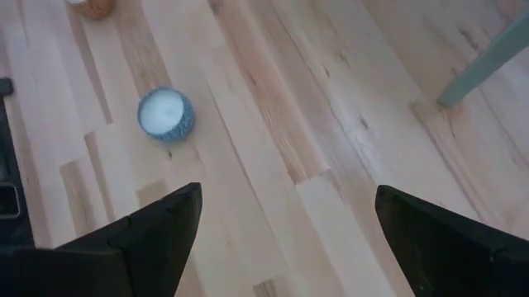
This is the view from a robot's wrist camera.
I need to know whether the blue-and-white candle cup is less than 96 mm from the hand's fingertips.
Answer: no
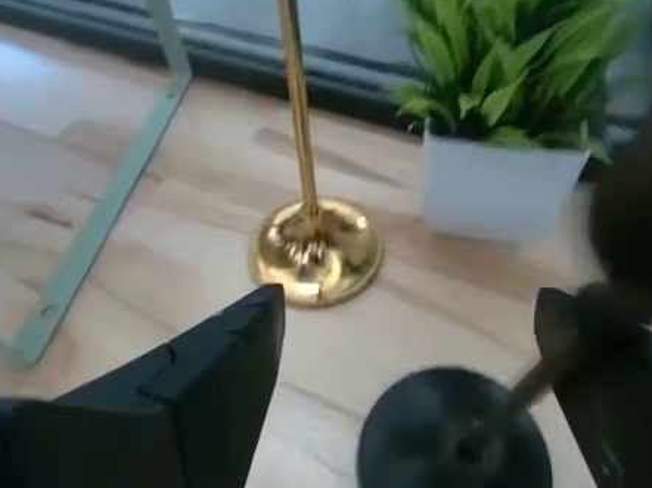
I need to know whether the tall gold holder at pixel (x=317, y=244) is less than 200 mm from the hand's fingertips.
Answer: yes
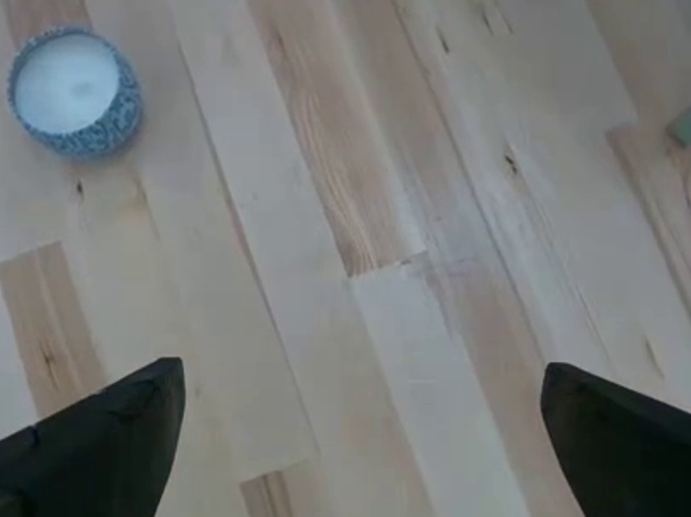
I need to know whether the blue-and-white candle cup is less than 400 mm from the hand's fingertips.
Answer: yes
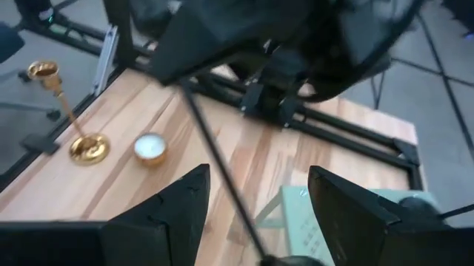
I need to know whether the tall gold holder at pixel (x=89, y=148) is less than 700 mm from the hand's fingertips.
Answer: yes
